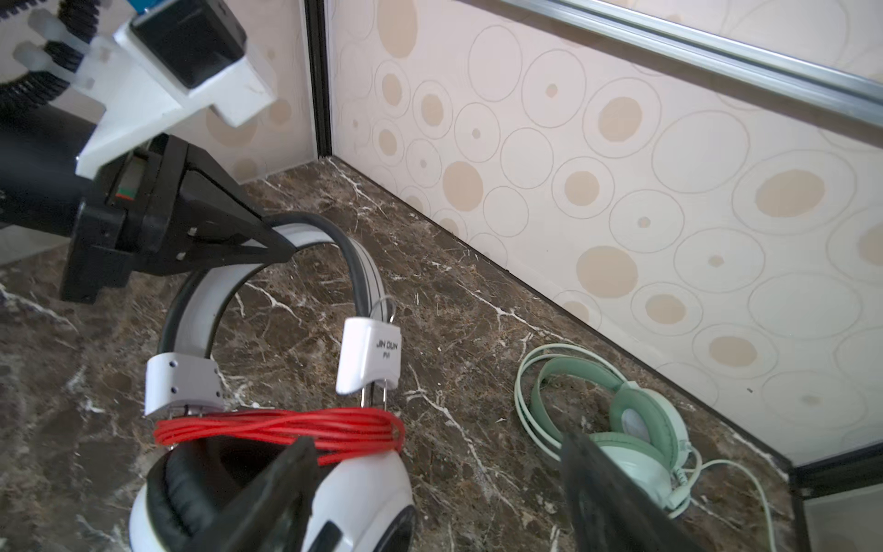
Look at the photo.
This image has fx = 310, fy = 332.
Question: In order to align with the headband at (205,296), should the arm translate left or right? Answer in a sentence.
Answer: I'm going with left.

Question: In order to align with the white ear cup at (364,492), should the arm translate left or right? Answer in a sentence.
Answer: I'm going with left.

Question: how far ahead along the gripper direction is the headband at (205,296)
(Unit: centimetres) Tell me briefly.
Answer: 12.9 cm along the approach axis.

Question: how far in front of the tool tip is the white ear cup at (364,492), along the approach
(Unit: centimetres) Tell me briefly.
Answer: Something like 2.0 cm.

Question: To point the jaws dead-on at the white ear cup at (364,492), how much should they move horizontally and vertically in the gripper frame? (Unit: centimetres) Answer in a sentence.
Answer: Shift 3.3 cm to the left and 5.7 cm down.

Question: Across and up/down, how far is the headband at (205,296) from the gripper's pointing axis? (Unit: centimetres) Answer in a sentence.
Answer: Aligning the claw with the headband at (205,296) in the gripper's frame takes 16.5 cm to the left and 2.6 cm down.

